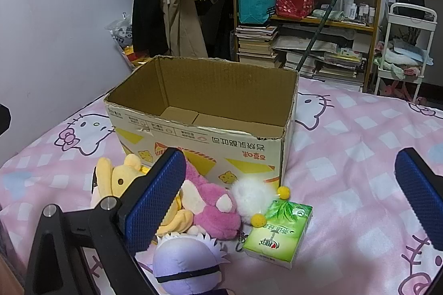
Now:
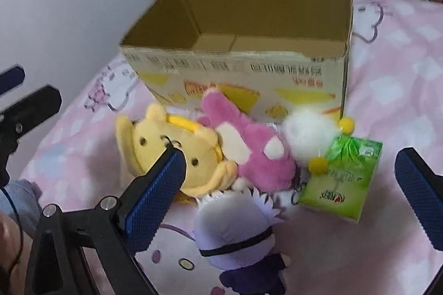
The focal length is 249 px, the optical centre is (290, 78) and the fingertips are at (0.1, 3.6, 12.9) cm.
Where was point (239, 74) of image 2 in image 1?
[201, 144]
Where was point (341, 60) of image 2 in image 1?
[279, 140]
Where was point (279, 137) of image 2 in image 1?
[229, 195]
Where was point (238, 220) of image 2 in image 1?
[192, 254]
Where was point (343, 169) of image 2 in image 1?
[279, 224]
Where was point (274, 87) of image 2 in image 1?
[227, 157]
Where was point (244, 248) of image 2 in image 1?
[196, 276]
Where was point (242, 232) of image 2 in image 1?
[195, 264]
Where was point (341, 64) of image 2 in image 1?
[278, 143]
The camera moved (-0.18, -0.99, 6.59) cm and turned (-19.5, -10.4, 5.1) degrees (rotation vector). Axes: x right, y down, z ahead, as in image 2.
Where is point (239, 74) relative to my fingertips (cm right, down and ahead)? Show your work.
In image 1: (201, 144)
Lens distortion: too large to triangulate
Depth by eye ≈ 20.8 cm
Right of the camera = (x − centre x) × depth ÷ focal length = (239 − 290) × 20.8 ÷ 249 = -4.3 cm
Down from the camera = (y − centre y) × depth ÷ focal length = (74 − 78) × 20.8 ÷ 249 = -0.3 cm
From the fingertips = (right, down, depth) − fingertips = (-4.3, -0.3, 20.8) − (0.1, 3.6, 12.9) = (-4.4, -3.9, 7.9) cm
Would the fingertips close on that exact spot? no
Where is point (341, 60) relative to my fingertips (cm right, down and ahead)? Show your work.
In image 1: (279, 140)
Lens distortion: too large to triangulate
Depth by eye ≈ 17.4 cm
Right of the camera = (x − centre x) × depth ÷ focal length = (341 − 290) × 17.4 ÷ 249 = 3.6 cm
Down from the camera = (y − centre y) × depth ÷ focal length = (60 − 78) × 17.4 ÷ 249 = -1.3 cm
From the fingertips = (right, down, depth) − fingertips = (3.6, -1.3, 17.4) − (0.1, 3.6, 12.9) = (3.5, -4.9, 4.5) cm
Would the fingertips close on that exact spot? no
